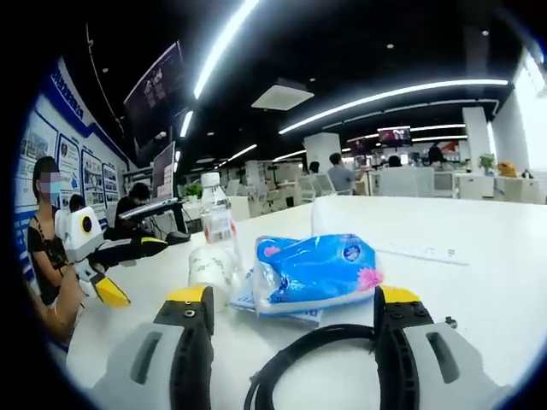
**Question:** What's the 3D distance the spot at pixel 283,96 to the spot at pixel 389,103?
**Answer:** 2.9 m

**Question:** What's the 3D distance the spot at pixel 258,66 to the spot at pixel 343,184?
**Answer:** 2.5 m

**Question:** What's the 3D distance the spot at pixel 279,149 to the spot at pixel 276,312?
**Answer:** 5.4 m

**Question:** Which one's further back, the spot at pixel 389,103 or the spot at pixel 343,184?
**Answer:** The spot at pixel 389,103

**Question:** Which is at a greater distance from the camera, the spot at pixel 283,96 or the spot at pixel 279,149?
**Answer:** The spot at pixel 279,149

